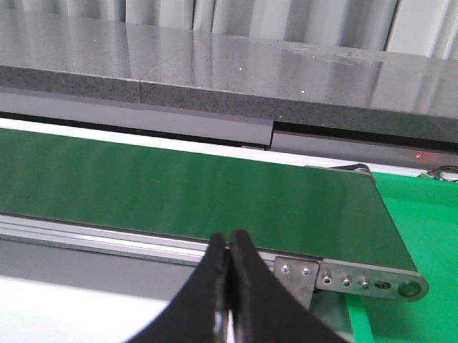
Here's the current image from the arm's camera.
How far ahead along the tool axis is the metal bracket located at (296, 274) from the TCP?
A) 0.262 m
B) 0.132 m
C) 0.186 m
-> B)
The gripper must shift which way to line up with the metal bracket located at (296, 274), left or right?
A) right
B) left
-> A)
